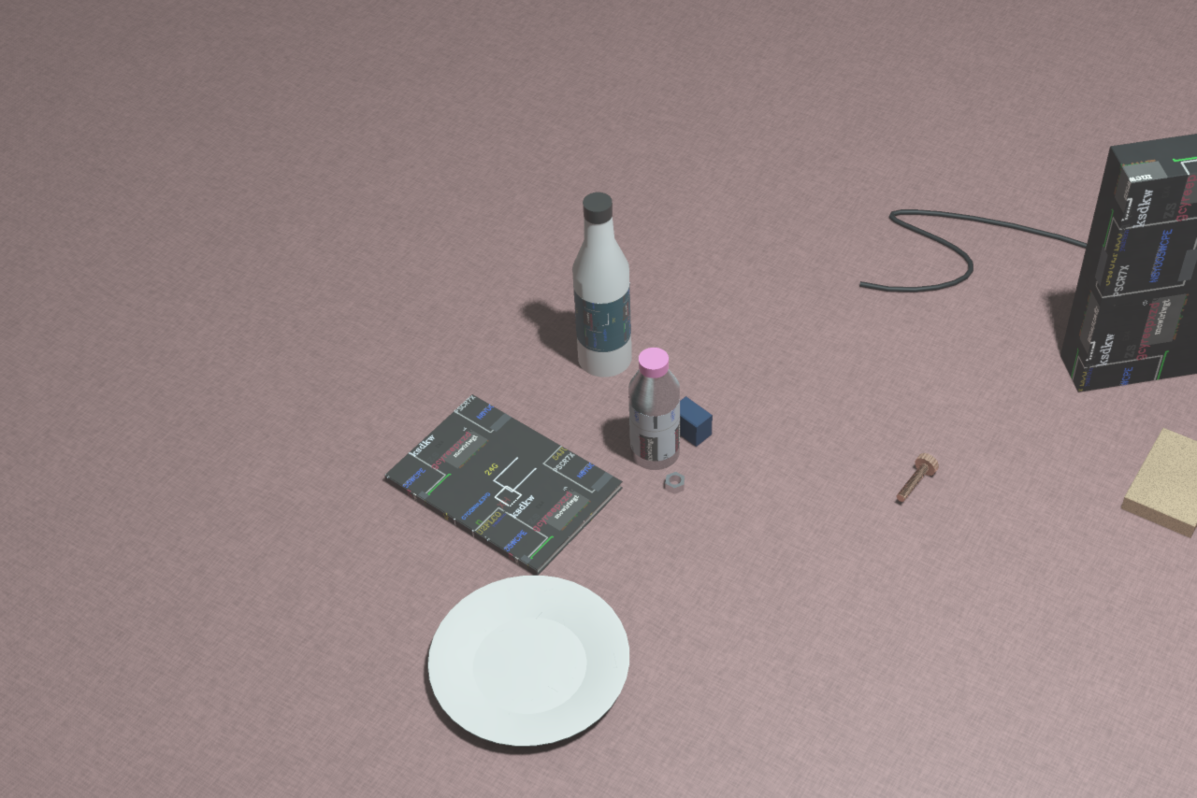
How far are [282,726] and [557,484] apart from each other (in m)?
0.376

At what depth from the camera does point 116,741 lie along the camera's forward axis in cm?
162.3

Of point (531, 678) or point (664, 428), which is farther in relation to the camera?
point (664, 428)

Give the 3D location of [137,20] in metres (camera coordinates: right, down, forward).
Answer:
(-0.635, -0.523, 2.387)

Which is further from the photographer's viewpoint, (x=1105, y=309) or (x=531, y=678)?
(x=1105, y=309)

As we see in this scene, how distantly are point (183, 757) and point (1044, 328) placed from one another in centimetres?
102.8

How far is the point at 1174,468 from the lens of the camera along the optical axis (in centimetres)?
176.9

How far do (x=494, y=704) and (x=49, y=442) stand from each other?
60.4cm

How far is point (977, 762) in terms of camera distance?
1.575 meters

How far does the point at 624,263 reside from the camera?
1.813 metres

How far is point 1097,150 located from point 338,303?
944mm

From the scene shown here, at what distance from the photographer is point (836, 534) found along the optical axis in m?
1.754

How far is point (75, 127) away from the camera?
223.5cm

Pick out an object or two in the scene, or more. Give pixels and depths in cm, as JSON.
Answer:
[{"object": "bottle", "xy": [601, 293], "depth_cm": 181.3}, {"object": "block", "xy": [694, 421], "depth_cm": 181.6}]

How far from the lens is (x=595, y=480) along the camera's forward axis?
179.8 cm

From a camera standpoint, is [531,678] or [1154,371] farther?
[1154,371]

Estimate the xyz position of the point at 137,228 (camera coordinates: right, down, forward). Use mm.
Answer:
(-559, -207, 2101)

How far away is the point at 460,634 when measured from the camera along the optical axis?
5.496 feet
